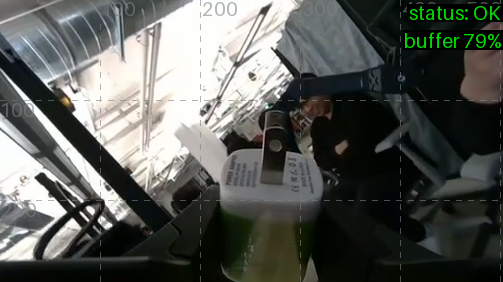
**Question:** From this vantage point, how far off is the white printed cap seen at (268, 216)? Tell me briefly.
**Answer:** Maybe 0.08 m.

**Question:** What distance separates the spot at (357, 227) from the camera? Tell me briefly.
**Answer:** About 0.07 m.

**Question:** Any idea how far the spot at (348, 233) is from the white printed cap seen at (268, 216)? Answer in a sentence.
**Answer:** It comes to 0.02 m.

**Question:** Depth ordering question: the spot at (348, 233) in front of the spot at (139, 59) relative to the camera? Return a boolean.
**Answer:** True

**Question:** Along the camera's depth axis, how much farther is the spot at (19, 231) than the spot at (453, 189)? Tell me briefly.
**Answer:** Close to 0.60 m.

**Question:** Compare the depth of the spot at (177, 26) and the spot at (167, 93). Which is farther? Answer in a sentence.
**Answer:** I think the spot at (167, 93).

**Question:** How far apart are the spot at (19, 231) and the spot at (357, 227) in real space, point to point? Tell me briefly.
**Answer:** About 3.24 m, straight-line.

